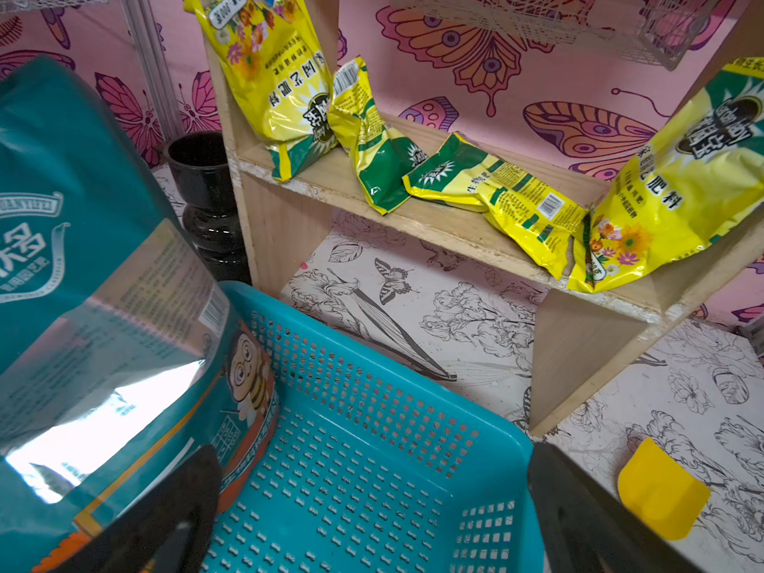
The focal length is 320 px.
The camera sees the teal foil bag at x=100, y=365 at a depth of 0.186 m.
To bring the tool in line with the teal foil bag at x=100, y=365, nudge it left.
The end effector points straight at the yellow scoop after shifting 0.309 m right and 0.263 m down.
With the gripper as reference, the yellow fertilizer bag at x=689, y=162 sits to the right.
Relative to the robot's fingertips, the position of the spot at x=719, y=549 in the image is lower.
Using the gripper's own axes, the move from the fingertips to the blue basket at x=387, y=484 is 0.008 m right, 0.233 m down and 0.146 m forward.
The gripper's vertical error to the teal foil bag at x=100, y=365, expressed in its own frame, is 0.036 m down.
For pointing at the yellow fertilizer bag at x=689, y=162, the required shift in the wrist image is up.
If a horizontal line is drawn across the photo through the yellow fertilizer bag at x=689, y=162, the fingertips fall below it.
